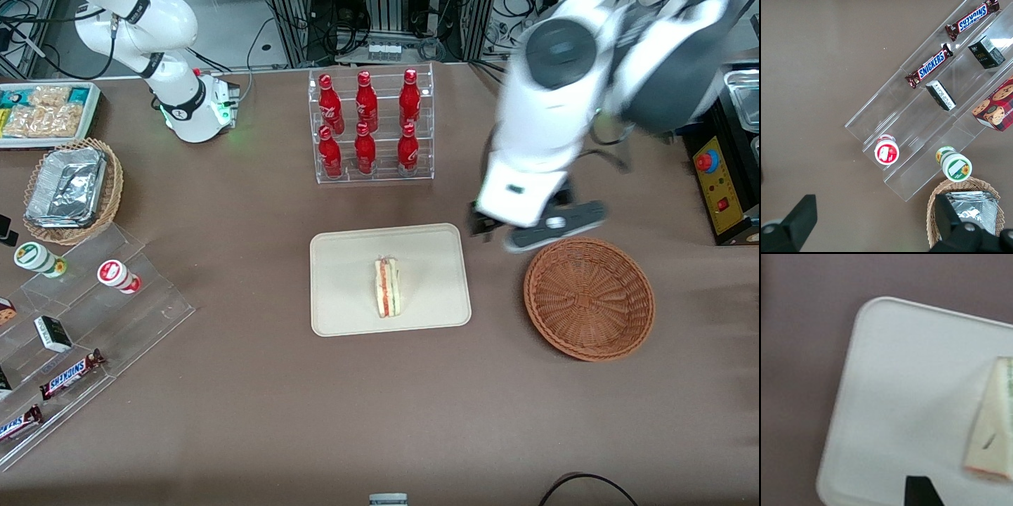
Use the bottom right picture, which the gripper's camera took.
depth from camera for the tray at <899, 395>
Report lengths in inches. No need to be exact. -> 23 in
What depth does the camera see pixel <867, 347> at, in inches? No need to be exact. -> 22 in
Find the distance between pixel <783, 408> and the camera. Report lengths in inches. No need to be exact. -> 23 in
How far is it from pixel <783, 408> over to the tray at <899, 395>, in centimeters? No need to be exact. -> 14 cm
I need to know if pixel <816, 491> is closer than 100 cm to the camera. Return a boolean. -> true
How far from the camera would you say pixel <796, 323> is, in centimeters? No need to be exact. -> 55 cm
